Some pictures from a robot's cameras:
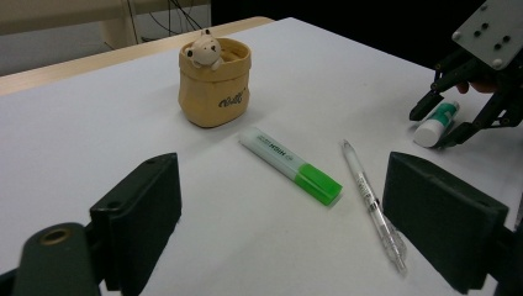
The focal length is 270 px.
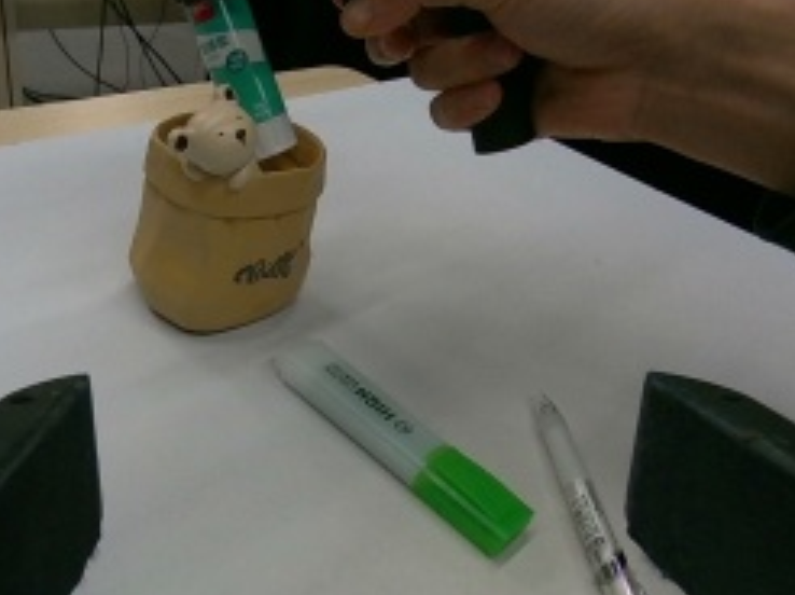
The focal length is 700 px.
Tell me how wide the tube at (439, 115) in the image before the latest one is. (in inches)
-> 1.1 inches
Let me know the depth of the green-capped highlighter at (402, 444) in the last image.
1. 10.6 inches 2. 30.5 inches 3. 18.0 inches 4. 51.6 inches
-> 1
